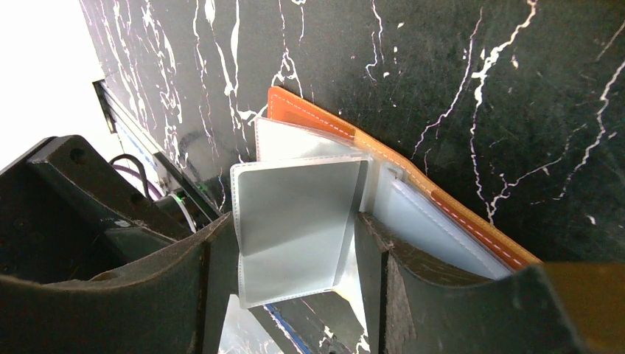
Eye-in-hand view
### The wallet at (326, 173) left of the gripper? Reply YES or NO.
NO

